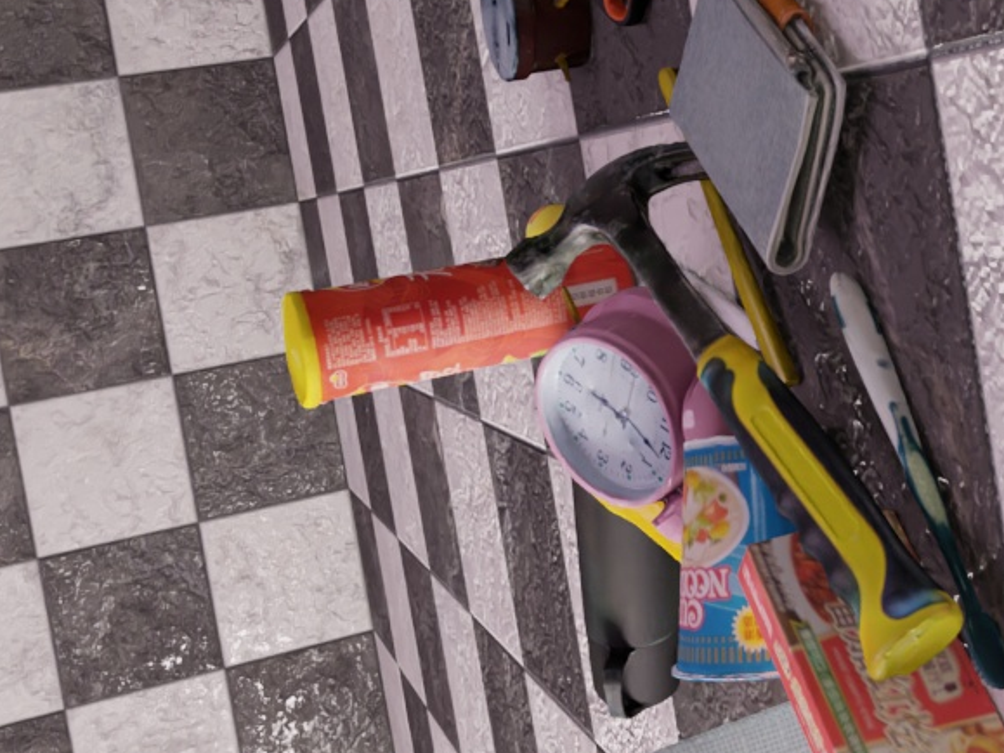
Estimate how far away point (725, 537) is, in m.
0.71
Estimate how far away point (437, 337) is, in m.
0.96
